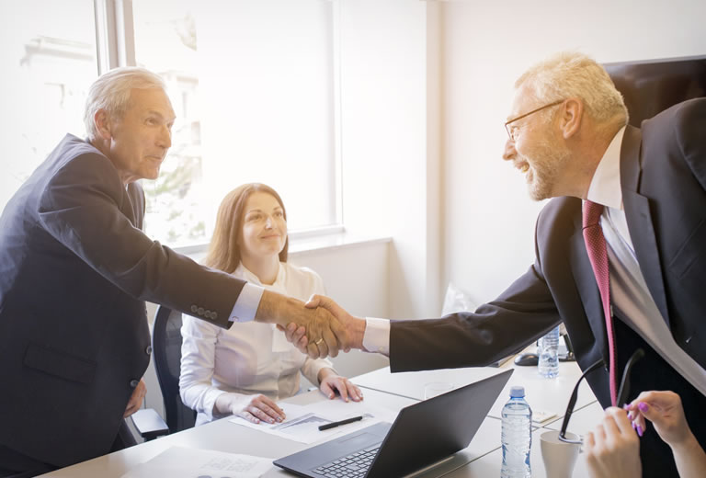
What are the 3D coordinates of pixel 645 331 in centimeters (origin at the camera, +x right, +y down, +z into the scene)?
(69, 22, 163)

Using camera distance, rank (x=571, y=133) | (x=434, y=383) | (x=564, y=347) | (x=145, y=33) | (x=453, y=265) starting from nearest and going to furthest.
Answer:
(x=571, y=133), (x=434, y=383), (x=564, y=347), (x=145, y=33), (x=453, y=265)

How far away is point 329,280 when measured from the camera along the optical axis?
13.7 feet

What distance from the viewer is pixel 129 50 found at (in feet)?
10.8

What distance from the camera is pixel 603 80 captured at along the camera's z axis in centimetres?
171

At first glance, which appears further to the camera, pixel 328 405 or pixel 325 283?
pixel 325 283

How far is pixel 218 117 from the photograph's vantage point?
158 inches

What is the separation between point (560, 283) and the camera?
1.78 meters

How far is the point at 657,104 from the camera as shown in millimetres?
3359

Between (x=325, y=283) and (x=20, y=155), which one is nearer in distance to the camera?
(x=20, y=155)

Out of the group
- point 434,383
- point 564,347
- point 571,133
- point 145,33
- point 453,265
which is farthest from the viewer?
point 453,265

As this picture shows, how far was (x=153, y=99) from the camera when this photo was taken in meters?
2.03

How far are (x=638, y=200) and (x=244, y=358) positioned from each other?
1508 millimetres

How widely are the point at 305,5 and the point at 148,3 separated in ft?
4.10

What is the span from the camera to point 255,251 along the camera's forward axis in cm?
262

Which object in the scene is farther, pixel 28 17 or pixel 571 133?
pixel 28 17

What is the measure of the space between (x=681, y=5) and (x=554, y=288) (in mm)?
2348

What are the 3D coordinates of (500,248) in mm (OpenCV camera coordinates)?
(895, 59, 4227)

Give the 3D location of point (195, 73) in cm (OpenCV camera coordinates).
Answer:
(-87, -92, 385)

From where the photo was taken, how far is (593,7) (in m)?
3.71

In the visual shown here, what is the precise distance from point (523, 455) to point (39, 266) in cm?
131

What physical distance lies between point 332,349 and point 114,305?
0.66 metres

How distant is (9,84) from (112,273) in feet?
5.62
